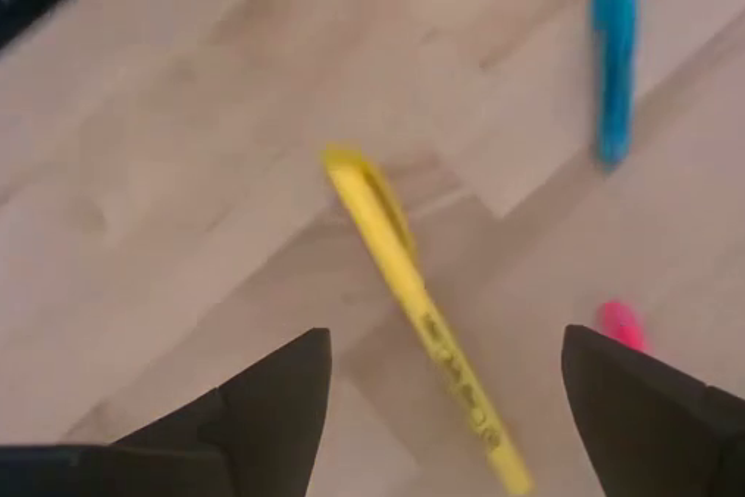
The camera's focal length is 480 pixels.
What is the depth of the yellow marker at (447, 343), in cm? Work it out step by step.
Real span: about 13.8 cm
Edge pixels: (340, 148), (530, 492)
Span in the image = sqrt((530 - 340)^2 + (492 - 148)^2) = 393 px
Distance from the camera = focal length * real span / span in the image = 480 * 13.8 / 393 = 16.9 cm
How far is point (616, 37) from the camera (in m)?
0.172
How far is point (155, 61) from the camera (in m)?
0.193
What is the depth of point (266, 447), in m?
0.068
